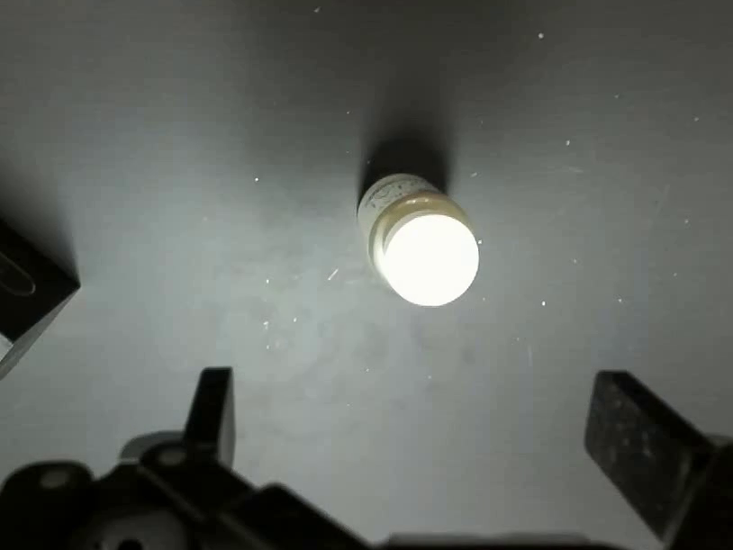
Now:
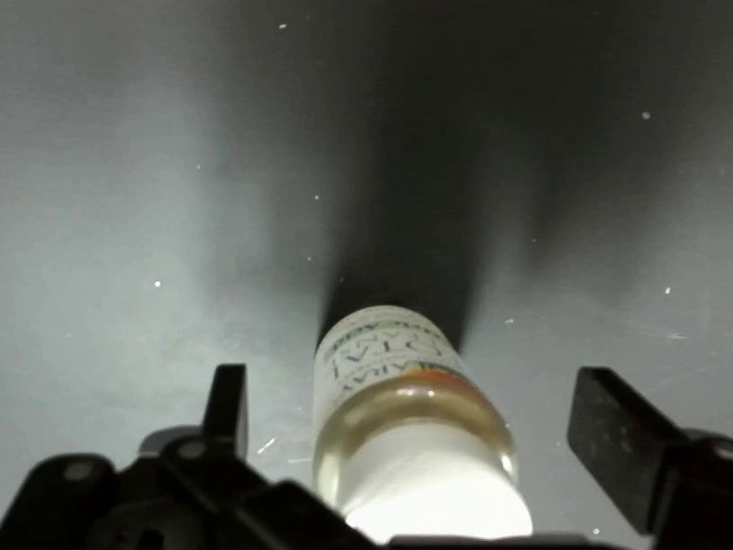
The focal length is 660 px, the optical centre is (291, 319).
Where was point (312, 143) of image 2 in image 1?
[341, 79]
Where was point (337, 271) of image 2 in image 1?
[366, 155]
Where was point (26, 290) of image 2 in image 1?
[176, 194]
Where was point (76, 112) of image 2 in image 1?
[197, 78]
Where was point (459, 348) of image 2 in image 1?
[446, 196]
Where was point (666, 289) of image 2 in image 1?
[567, 141]
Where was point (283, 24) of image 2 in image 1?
[316, 8]
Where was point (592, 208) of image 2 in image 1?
[516, 96]
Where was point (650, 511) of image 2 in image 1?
on the gripper
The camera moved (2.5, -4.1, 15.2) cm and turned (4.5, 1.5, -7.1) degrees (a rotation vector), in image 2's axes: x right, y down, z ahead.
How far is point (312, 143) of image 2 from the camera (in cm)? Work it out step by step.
Match in image 1: (341, 79)
Lens distortion: small
With the camera's turn undone = (341, 79) rotated by (-4.5, -1.5, 7.1) degrees = (348, 143)
Disparity in x = 348 - 312 = 36 px
Pixels from centre = 348 - 291 = 57 px
Depth = (focal length * move right - pixels from centre * move ahead) / disparity = (660 * 2.5 - 57 * 15.2) / 36 = (1650 - 866.4) / 36 = 783.6 / 36 = 21.8 cm
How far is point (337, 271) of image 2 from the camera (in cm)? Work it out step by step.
Match in image 1: (366, 155)
Lens distortion: small
With the camera's turn undone = (366, 155) rotated by (-4.5, -1.5, 7.1) degrees = (364, 219)
Disparity in y = 219 - 271 = -52 px
Pixels from centre = 219 - 319 = -100 px
Depth = (focal length * move down - pixels from centre * move ahead) / disparity = (660 * (-4.1) - (-100) * 15.2) / (-52) = (-2706 - (-1520)) / (-52) = -1186 / (-52) = 22.8 cm
